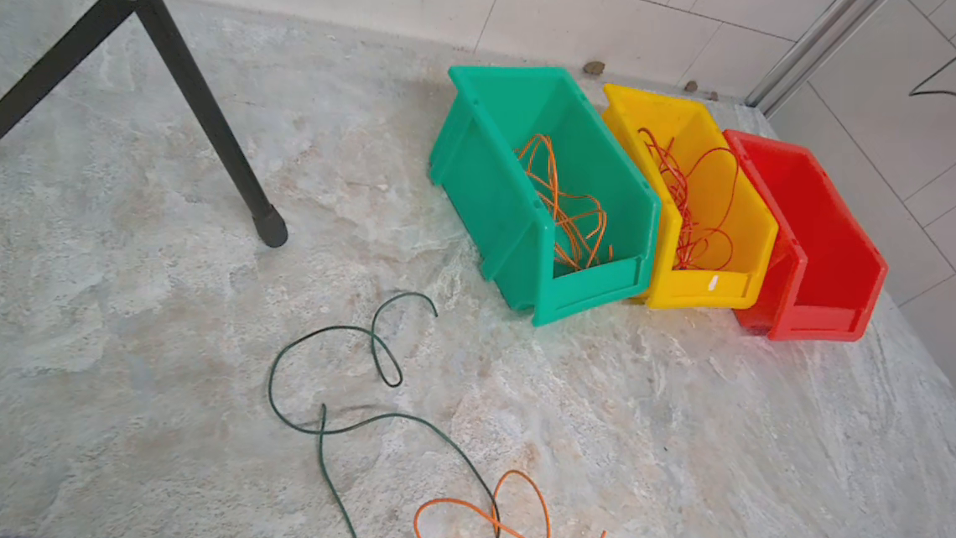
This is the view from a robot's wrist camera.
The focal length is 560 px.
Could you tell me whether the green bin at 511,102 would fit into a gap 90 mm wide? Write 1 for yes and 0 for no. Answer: 0
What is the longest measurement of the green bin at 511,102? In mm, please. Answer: 187
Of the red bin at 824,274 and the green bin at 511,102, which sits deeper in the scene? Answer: red bin
